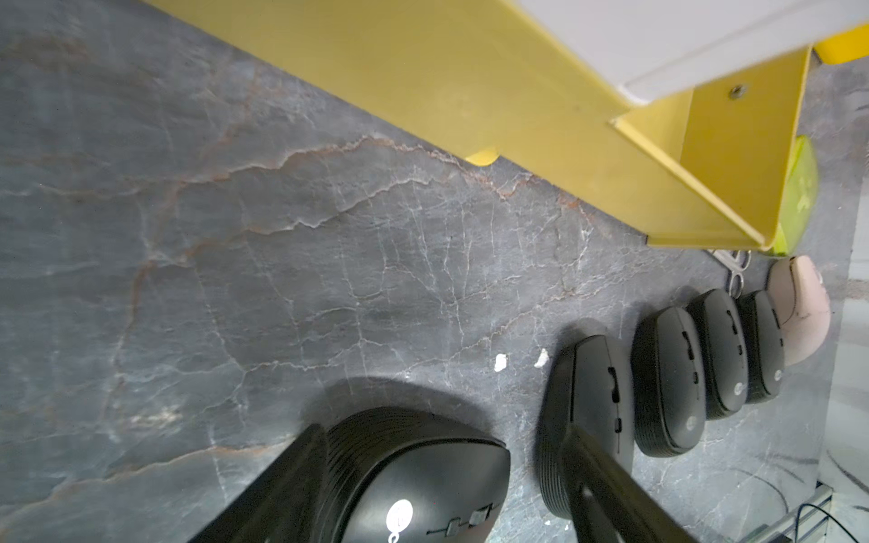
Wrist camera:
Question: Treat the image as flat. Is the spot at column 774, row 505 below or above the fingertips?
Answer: The spot at column 774, row 505 appears below the fingertips in the image.

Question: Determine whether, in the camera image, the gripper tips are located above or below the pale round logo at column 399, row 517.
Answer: In the camera image, the gripper tips are above the pale round logo at column 399, row 517.

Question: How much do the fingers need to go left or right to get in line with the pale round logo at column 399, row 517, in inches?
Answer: To line the gripper up with the pale round logo at column 399, row 517, it needs to move 0.5 inches left.

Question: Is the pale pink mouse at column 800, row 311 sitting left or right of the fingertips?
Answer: With the gripper as reference, the pale pink mouse at column 800, row 311 sits to the right.

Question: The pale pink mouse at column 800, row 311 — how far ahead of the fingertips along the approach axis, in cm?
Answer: Ignoring sideways offset, the pale pink mouse at column 800, row 311 is ahead of the fingertips along the tool axis by 17.3 centimetres.

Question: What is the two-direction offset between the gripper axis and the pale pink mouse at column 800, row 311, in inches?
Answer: The sideways and vertical offset from the gripper's axis to the pale pink mouse at column 800, row 311 is 13.3 inches right and 2.9 inches down.

